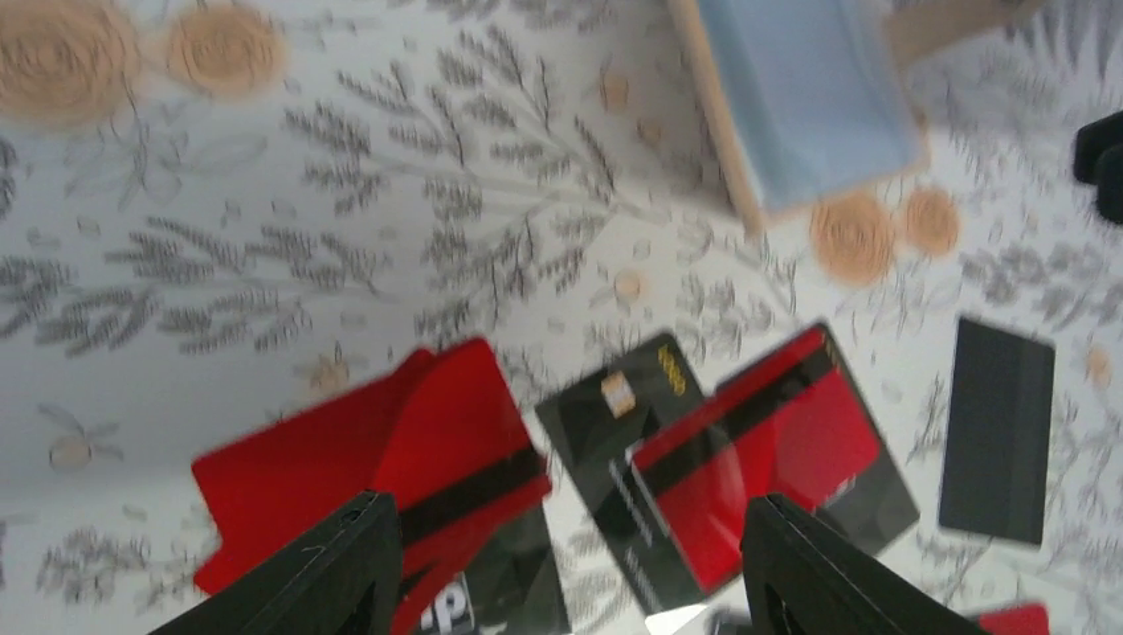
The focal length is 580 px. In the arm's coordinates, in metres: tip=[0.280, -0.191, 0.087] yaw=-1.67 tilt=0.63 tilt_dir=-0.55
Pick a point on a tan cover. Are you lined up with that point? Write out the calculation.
Tan cover: pixel (926, 27)
Where the gripper would land if lowered vertically: (495, 462)
Gap right in the image ≈ 0.182 m
Gap up in the image ≈ 0.170 m
Image right, in the arm's axes = (cos(yaw), sin(yaw)) = (cos(-1.67), sin(-1.67)) = (-0.099, -0.995)
Image up, in the arm's axes = (-sin(yaw), cos(yaw)) = (0.995, -0.099)
Move = gap right × image right + gap up × image up = 0.182 × (-0.099, -0.995) + 0.170 × (0.995, -0.099) = (0.151, -0.198) m
Goal = tip + move = (0.280, -0.191) + (0.151, -0.198) = (0.431, -0.389) m
Length of the move = √(0.151² + (-0.198)²) = 0.249 m
Lined up (within 0.02 m)? 0.249 ≥ 0.02, so no
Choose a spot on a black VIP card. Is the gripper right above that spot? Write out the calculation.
Black VIP card: pixel (641, 393)
Where the gripper would land if lowered vertically: (495, 462)
Gap right in the image ≈ 0.048 m
Gap up in the image ≈ 0.020 m
Image right, in the arm's axes = (cos(yaw), sin(yaw)) = (cos(-1.67), sin(-1.67)) = (-0.099, -0.995)
Image up, in the arm's axes = (-sin(yaw), cos(yaw)) = (0.995, -0.099)
Move = gap right × image right + gap up × image up = 0.048 × (-0.099, -0.995) + 0.020 × (0.995, -0.099) = (0.015, -0.050) m
Goal = tip + move = (0.280, -0.191) + (0.015, -0.050) = (0.295, -0.241) m
Length of the move = √(0.015² + (-0.050)²) = 0.052 m
Lined up (within 0.02 m)? 0.052 ≥ 0.02, so no
